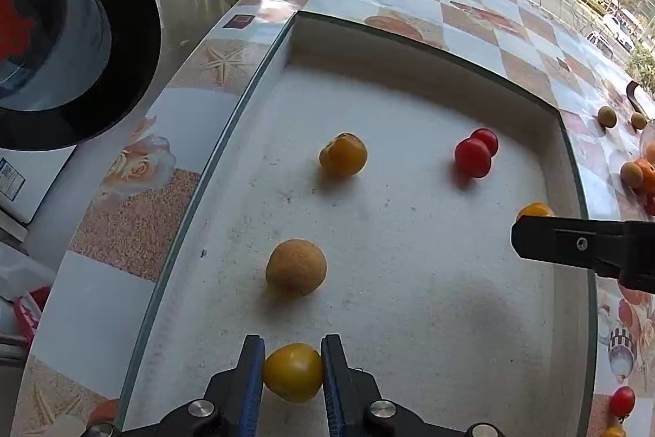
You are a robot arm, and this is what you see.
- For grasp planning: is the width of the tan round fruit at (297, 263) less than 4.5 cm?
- yes
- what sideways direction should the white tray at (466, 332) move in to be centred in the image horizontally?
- left
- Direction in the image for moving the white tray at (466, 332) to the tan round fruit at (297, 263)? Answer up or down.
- up
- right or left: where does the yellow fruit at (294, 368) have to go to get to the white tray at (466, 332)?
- right
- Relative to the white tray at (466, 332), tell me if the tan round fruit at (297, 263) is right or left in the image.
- left
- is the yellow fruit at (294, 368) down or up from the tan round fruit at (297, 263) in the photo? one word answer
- down
